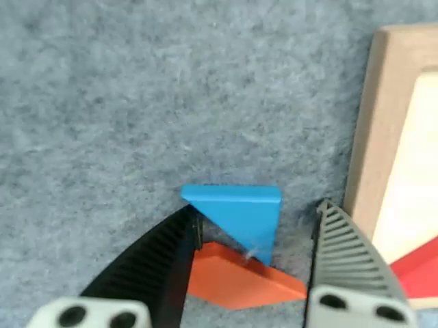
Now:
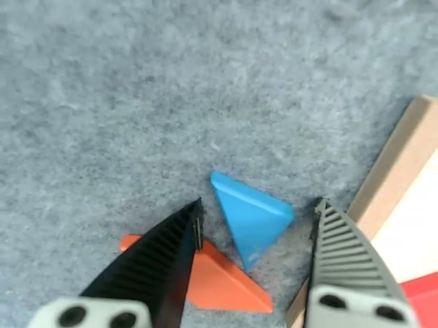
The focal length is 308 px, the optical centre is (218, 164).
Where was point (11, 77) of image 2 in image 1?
out of view
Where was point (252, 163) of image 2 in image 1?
[230, 153]
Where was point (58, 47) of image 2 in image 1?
[5, 98]
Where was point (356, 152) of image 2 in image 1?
[334, 110]
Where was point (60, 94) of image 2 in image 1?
[24, 140]
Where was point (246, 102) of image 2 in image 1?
[199, 93]
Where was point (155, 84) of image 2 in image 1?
[105, 104]
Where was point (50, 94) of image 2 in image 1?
[16, 143]
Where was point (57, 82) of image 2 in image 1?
[17, 130]
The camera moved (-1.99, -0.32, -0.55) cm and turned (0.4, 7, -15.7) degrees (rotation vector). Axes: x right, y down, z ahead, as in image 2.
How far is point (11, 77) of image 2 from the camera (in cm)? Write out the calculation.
In image 1: out of view, so can't triangulate
Depth ~ 9.4 cm
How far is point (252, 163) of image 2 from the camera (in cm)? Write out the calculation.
In image 1: (230, 153)
Lens distortion: small
Corrected for the turn = (230, 153) rotated by (-0.4, -7, 15.7) degrees = (195, 154)
Shift in x = 195 - 252 = -57 px
Pixels from centre = 195 - 218 = -23 px
Depth = (focal length * move right - pixels from centre * move ahead) / shift = (308 * (-1.99) - (-23) * (-0.55)) / (-57) = (-612.92 - 12.65) / (-57) = -625.57 / (-57) = 11.0 cm
